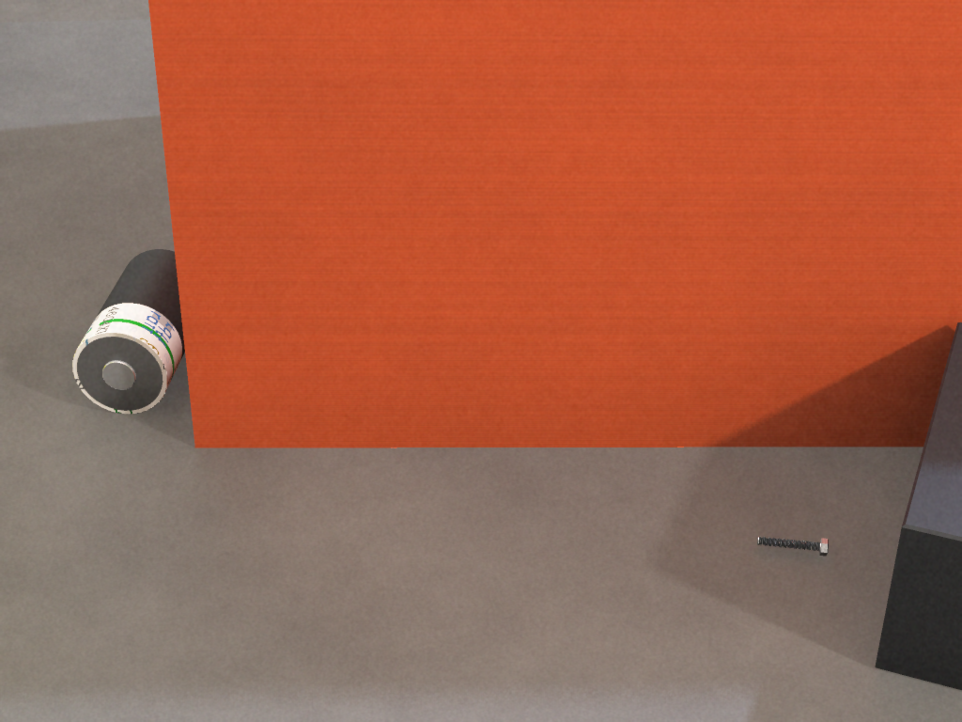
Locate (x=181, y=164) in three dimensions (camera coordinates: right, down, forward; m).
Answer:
(-0.090, -0.059, 0.468)

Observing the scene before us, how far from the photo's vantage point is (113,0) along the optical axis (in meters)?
3.590

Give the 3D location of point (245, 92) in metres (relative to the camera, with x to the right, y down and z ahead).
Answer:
(-0.069, -0.079, 0.456)

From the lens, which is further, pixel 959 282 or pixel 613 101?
pixel 959 282

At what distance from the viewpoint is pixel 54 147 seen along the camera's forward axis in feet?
2.397

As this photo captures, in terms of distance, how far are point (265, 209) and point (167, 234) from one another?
191 millimetres

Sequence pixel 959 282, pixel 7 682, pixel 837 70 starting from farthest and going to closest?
1. pixel 959 282
2. pixel 837 70
3. pixel 7 682

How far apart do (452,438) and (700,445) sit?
84mm

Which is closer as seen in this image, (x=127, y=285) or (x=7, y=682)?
(x=7, y=682)

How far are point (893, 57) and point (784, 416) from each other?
127mm

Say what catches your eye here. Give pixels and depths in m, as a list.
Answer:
- bolt (796, 544): 0.476 m

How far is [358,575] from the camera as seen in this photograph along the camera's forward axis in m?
0.466

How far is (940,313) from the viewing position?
1.640ft

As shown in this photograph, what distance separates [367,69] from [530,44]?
0.157 feet

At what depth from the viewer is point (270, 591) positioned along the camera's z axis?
0.460 metres

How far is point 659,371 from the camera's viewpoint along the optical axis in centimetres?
51.0

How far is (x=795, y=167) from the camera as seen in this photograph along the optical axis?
1.549 feet

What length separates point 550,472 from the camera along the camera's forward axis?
1.681 ft
